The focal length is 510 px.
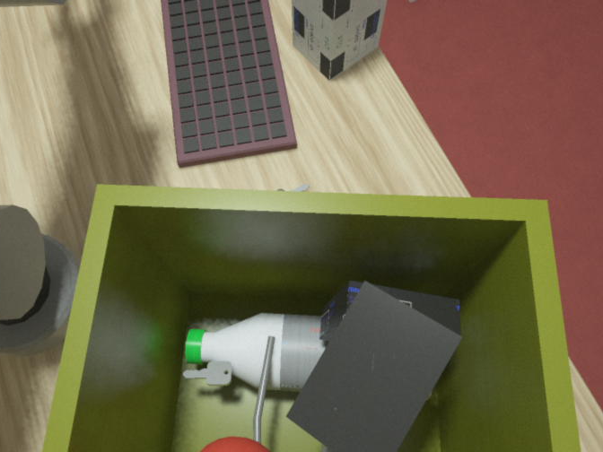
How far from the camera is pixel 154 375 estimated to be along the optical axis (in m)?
0.39

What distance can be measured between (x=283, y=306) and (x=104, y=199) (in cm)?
23.8

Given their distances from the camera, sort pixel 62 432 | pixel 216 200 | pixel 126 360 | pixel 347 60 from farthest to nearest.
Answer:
pixel 347 60
pixel 126 360
pixel 216 200
pixel 62 432

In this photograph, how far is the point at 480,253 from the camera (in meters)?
0.35

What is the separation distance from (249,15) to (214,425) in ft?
1.49

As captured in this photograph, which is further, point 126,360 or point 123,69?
point 123,69

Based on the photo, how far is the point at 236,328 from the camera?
1.429 ft

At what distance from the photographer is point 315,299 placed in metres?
0.49

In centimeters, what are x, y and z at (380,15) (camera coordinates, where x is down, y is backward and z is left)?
(-22.5, -55.2, -8.3)

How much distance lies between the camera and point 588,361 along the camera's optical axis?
1232 millimetres

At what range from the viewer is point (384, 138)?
0.56m

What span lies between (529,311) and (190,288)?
305 millimetres

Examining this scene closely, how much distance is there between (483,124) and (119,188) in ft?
4.41

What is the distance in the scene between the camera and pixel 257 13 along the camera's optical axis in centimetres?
60.6

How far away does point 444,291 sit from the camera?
1.464 feet

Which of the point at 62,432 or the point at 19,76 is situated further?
the point at 19,76

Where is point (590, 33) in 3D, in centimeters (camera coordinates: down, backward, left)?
(-57.2, -157.0, -85.8)
